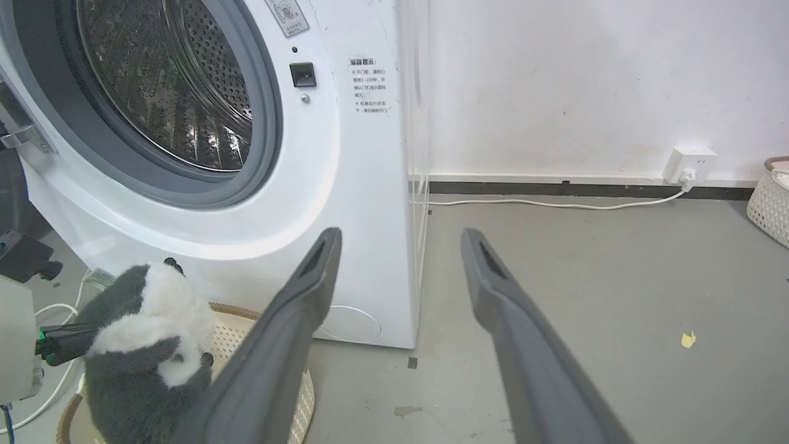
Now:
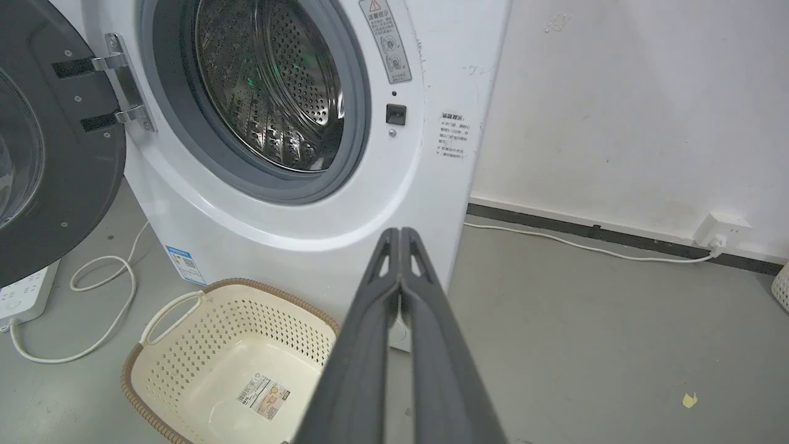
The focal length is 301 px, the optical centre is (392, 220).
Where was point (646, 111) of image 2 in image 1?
[593, 53]
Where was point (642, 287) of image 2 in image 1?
[620, 234]
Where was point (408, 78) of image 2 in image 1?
[305, 27]
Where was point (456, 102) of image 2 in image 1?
[362, 43]
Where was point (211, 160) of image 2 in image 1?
[123, 174]
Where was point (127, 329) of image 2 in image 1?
[80, 380]
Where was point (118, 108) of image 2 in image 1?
[5, 132]
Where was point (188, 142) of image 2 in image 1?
[92, 158]
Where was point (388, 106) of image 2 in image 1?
[292, 66]
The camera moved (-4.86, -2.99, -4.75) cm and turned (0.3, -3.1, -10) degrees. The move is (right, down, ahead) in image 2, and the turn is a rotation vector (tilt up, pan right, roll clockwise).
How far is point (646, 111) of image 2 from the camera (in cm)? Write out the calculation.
Match in image 1: (593, 53)
Lens distortion: too large to triangulate
Depth ≈ 68.0 cm
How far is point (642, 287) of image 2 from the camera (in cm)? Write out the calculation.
Match in image 1: (620, 234)
Lens distortion: small
With the camera's turn undone = (620, 234) rotated by (-0.3, 3.1, 10) degrees = (640, 279)
Disparity in y = 279 − 287 = -8 px, too small to triangulate
Depth ≈ 76.6 cm
